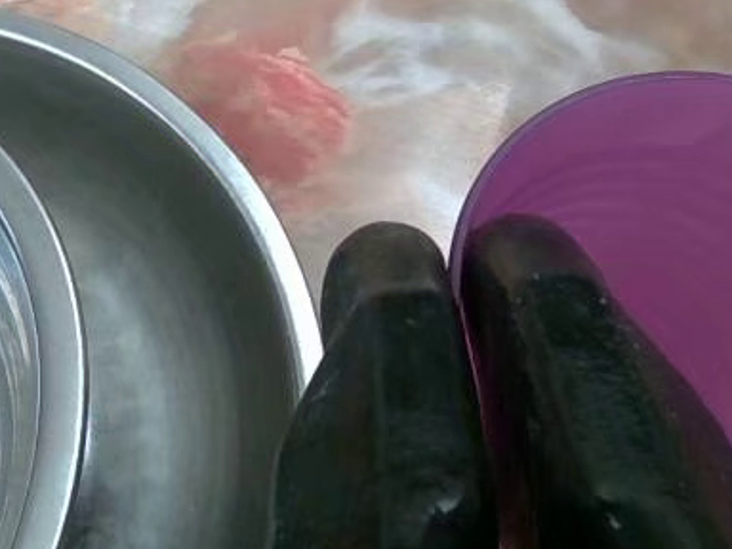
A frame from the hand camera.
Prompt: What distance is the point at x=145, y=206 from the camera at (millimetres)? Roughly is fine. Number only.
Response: 168

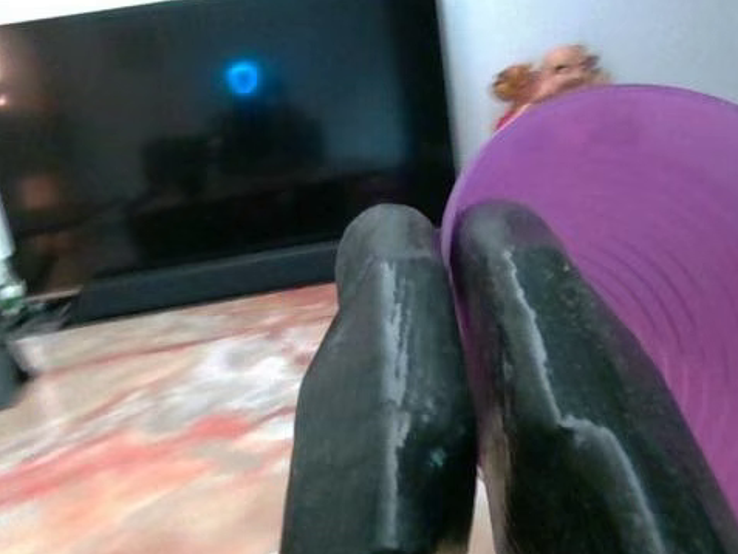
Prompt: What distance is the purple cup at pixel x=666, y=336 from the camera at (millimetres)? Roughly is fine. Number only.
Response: 129

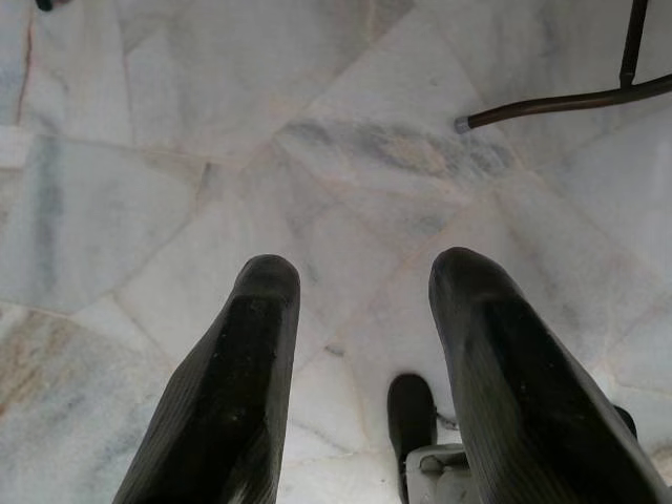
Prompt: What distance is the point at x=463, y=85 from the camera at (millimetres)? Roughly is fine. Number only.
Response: 728

